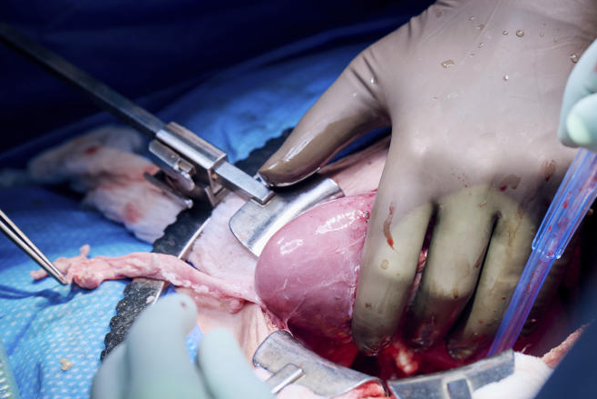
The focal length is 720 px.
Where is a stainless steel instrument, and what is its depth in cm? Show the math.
Pixel: (304, 367)
Opposite edges: (255, 351), (383, 388)
Size in the image = sqrt((383 - 255)**2 + (388 - 351)**2) = 133 px
True size ~ 5.1 cm
Depth = focal length * true size / size in the image = 720 * 5.1 / 133 = 27.6 cm
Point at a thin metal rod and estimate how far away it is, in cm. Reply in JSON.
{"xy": [83, 81], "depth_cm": 35.6}
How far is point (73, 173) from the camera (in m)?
0.388
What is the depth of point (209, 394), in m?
0.214
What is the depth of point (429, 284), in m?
0.306
